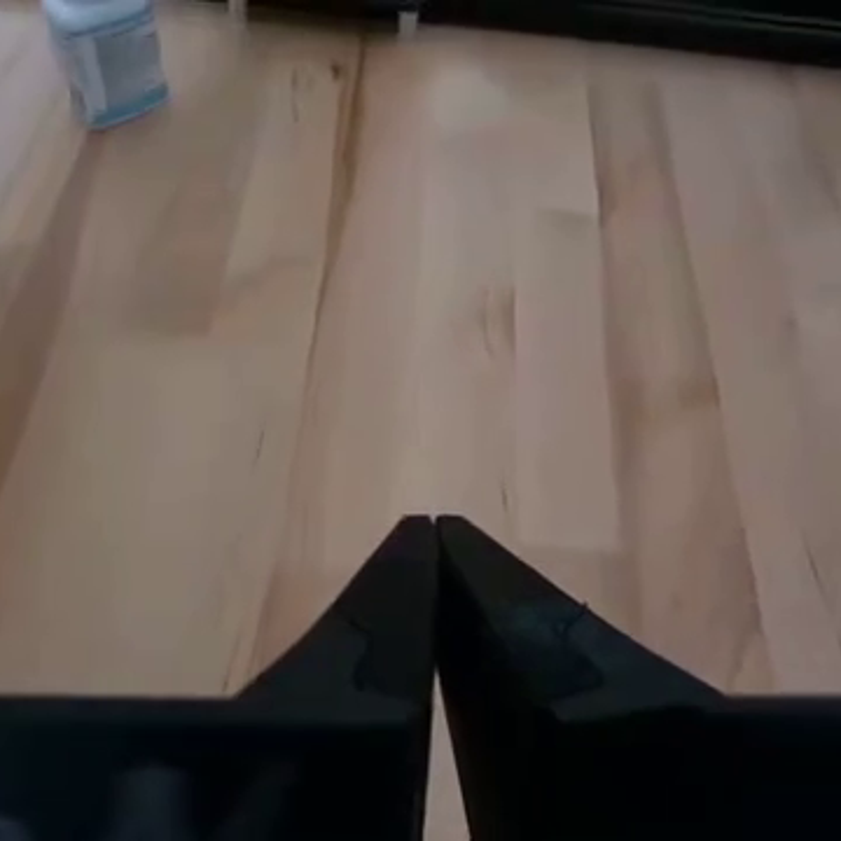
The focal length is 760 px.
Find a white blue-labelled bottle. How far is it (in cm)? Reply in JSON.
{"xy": [106, 43], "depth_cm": 37.5}
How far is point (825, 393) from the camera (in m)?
0.342
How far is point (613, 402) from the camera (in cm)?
33.3
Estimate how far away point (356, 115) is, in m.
0.429
